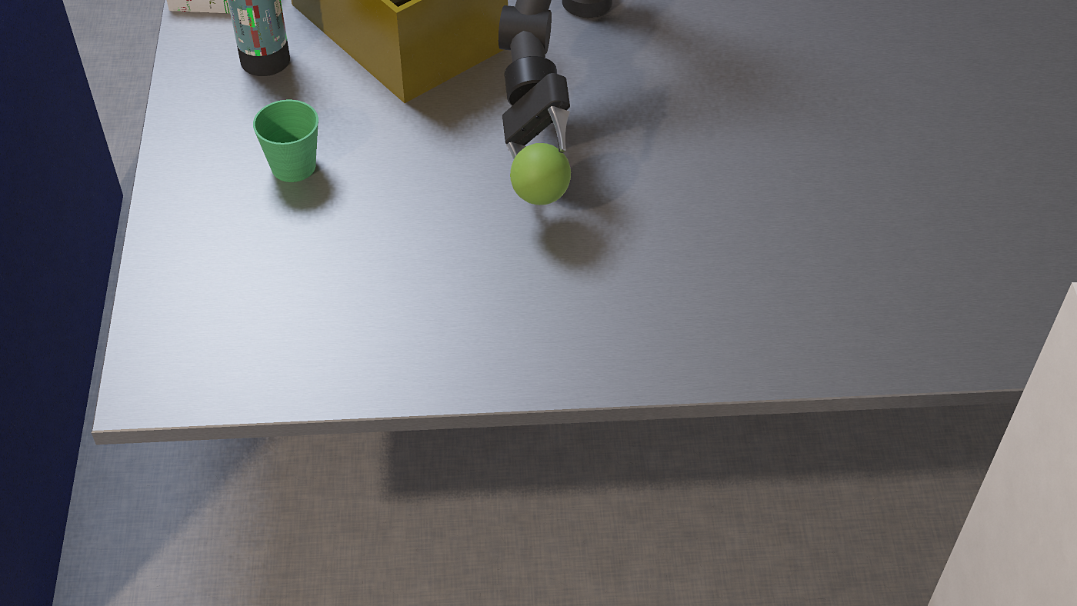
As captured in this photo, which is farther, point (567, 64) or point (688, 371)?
point (567, 64)

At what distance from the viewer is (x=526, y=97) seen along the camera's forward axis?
1.980 meters

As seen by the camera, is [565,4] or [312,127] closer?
[312,127]

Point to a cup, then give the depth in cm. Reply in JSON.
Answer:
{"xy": [286, 129], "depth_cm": 205.0}

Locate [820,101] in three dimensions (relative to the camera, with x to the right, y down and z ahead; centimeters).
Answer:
(42.2, -30.2, 215.4)

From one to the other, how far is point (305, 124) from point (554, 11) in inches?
18.88

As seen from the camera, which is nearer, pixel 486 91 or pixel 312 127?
pixel 312 127

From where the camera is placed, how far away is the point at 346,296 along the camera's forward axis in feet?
6.250

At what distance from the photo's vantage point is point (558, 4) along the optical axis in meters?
2.296

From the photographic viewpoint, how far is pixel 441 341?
1.857 meters

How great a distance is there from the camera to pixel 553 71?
1.989 meters

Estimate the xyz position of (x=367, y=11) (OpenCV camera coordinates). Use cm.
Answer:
(-24.8, -42.3, 208.6)

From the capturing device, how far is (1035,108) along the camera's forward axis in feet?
7.042

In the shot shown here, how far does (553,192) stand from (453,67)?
0.363 metres

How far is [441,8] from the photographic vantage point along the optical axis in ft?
6.792

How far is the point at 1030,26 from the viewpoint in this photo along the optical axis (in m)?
2.267

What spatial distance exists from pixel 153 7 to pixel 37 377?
126.4 centimetres

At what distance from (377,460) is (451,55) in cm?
73.5
